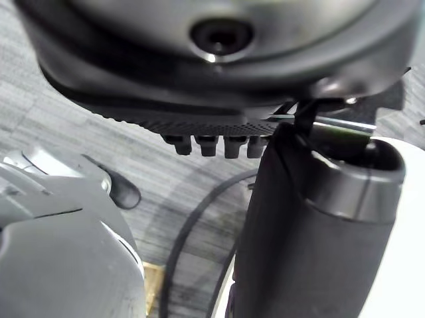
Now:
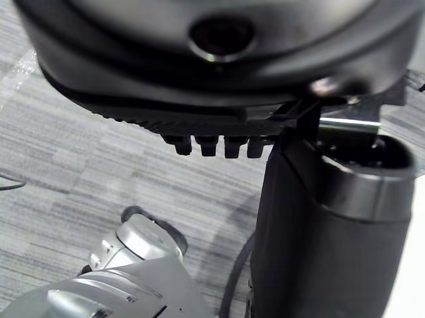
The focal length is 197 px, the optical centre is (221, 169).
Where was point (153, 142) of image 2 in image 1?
hidden
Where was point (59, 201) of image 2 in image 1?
[1, 139]
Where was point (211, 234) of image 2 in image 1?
[167, 190]
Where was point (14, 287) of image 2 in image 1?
out of view
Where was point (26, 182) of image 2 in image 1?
out of view
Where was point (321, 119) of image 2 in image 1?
moved
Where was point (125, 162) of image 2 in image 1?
[77, 106]
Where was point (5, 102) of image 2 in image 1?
out of view
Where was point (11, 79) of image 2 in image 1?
out of view
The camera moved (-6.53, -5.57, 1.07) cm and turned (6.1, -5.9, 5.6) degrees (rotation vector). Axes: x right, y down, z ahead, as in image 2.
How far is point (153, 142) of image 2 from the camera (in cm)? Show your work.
Same point in image 1: hidden, so can't triangulate
Estimated depth: about 61.9 cm
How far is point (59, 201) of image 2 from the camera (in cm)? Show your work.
Same point in image 1: (1, 139)
Lens distortion: too large to triangulate
Estimated depth: about 53.2 cm
